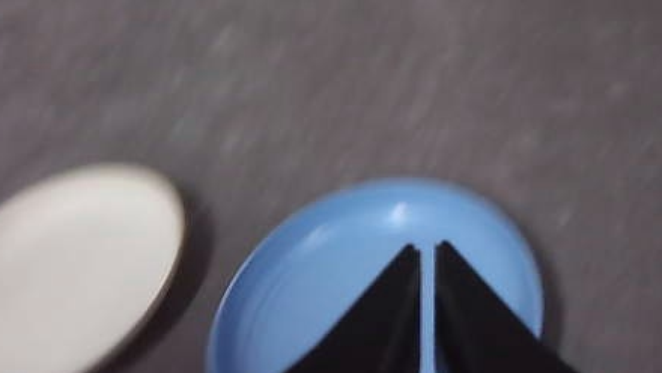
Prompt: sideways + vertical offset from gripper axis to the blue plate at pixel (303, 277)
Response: The in-plane displacement between the gripper axis and the blue plate amounts to 8.1 centimeters to the left and 20.0 centimeters down.

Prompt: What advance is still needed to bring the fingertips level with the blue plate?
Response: For the fingertips to be even with the blue plate, the arm must advance 27.5 centimeters.

